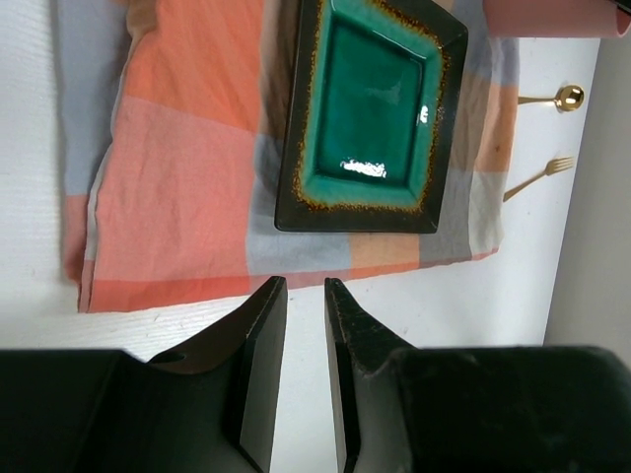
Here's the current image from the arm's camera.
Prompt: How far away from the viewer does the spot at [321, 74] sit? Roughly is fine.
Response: About 29 cm

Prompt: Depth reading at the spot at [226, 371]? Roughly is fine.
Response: About 6 cm

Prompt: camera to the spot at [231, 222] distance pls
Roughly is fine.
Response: About 27 cm

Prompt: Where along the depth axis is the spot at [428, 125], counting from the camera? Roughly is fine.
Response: About 38 cm

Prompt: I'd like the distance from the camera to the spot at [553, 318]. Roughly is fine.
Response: About 80 cm

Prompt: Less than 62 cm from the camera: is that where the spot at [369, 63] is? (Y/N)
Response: Y

